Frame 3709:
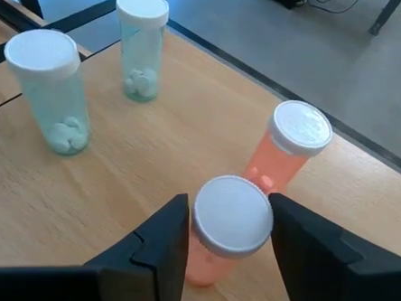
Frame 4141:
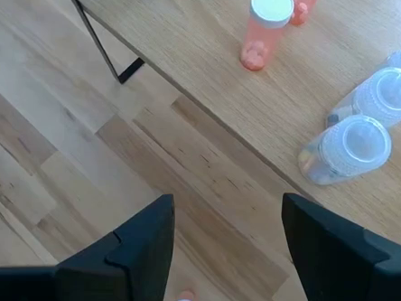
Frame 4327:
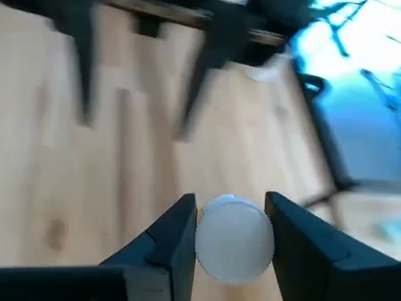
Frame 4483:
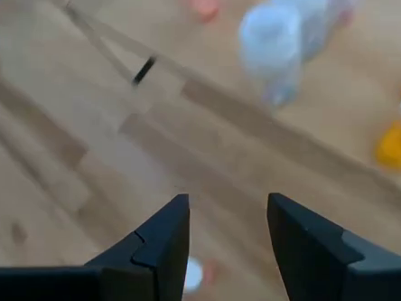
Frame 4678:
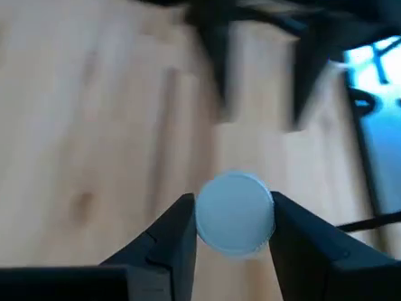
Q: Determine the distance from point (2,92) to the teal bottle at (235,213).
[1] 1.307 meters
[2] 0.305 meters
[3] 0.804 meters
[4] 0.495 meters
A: 2
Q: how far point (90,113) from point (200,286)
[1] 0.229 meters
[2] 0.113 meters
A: 1
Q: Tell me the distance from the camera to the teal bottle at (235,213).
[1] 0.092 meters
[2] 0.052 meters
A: 1
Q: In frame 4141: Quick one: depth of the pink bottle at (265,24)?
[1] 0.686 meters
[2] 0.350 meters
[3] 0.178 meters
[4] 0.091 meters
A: 3
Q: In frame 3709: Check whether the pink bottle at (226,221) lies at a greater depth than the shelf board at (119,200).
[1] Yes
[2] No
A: 2
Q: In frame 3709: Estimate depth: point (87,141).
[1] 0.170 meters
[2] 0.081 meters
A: 1
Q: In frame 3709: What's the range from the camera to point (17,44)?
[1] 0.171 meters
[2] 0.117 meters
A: 2
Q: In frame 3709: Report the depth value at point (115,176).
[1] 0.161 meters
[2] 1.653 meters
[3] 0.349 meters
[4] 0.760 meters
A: 1
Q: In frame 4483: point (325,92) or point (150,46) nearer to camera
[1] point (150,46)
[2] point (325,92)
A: 2
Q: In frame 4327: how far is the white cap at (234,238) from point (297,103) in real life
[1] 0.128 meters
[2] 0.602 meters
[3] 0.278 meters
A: 2
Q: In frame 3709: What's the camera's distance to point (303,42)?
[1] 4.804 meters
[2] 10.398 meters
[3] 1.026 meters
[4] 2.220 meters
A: 4
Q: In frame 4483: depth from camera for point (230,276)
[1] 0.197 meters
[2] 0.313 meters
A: 2
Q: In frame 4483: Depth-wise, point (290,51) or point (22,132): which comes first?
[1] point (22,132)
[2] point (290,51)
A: 2
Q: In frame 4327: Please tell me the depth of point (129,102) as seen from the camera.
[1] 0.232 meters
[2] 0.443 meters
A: 2
